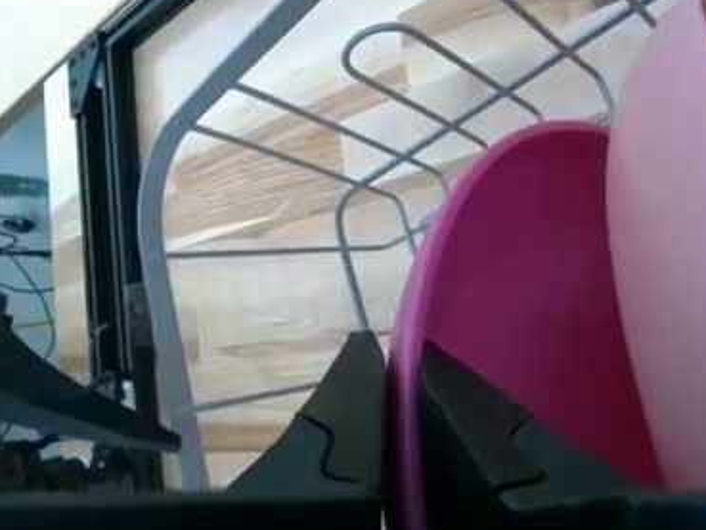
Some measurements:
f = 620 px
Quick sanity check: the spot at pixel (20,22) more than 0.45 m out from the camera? yes
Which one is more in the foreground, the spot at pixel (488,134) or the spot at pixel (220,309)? the spot at pixel (488,134)
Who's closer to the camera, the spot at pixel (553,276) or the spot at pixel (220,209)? the spot at pixel (553,276)
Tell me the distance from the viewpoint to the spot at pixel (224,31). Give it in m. about 0.442 m
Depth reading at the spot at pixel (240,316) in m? about 0.422 m
